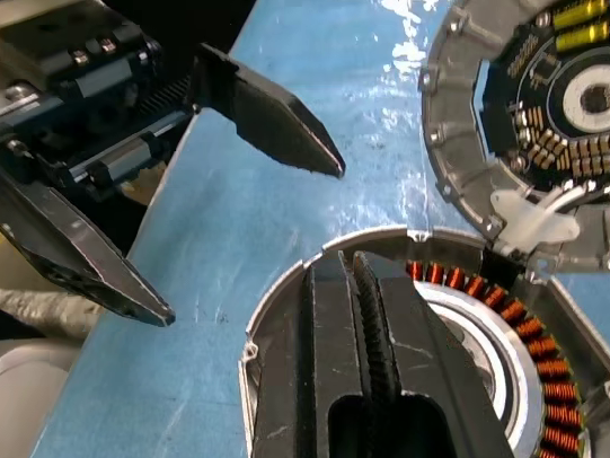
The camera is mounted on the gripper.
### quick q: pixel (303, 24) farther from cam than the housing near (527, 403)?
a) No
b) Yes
b

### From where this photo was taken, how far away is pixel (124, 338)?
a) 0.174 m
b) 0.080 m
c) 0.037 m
a

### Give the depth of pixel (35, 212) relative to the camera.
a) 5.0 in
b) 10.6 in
a

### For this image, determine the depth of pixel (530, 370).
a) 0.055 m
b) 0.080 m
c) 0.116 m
c

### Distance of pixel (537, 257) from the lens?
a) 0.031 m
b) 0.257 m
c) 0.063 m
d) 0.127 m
d

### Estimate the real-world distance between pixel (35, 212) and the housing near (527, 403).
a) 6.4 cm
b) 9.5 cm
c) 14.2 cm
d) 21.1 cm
c

